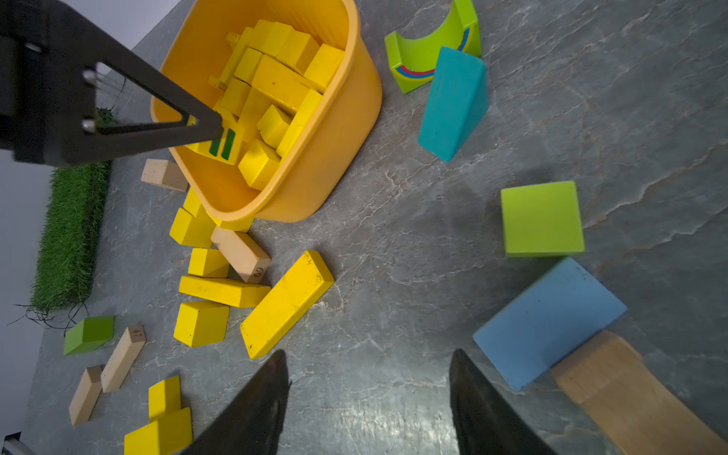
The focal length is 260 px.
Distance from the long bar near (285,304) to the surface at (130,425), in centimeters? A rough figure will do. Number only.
27
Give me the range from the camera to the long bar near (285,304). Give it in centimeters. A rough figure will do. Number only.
20
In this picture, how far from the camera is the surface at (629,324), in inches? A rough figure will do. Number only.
5
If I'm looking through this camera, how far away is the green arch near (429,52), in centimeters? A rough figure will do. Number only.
18
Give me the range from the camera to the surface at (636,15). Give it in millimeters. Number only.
139
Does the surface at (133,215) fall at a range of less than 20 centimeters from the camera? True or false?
False.
